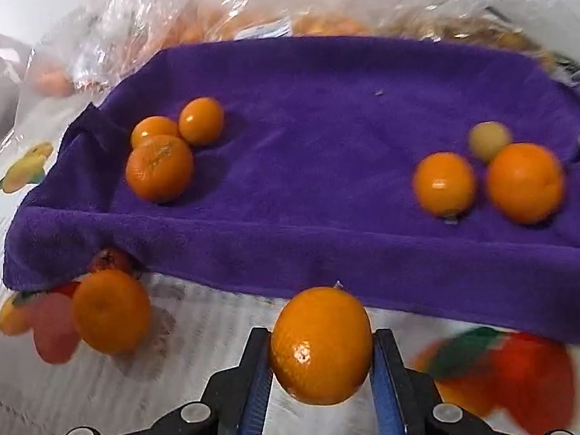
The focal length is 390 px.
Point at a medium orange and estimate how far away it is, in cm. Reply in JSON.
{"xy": [321, 337], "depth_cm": 10.6}
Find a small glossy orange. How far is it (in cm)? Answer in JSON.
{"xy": [199, 122], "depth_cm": 23.5}
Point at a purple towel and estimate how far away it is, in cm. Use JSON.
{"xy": [300, 198], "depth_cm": 21.3}
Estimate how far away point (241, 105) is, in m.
0.28
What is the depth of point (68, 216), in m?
0.18
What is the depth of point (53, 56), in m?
0.32
